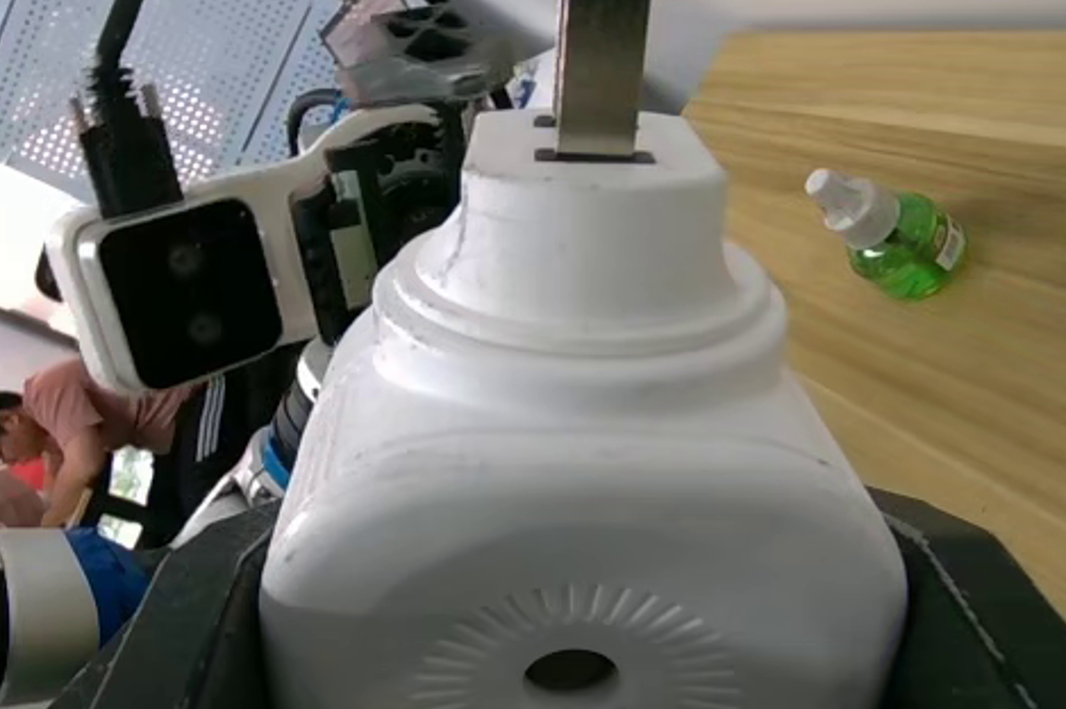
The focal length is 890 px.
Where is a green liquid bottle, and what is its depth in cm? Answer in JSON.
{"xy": [905, 244], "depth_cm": 38.8}
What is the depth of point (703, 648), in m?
0.07
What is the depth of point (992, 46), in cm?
42.7
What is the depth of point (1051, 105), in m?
0.39
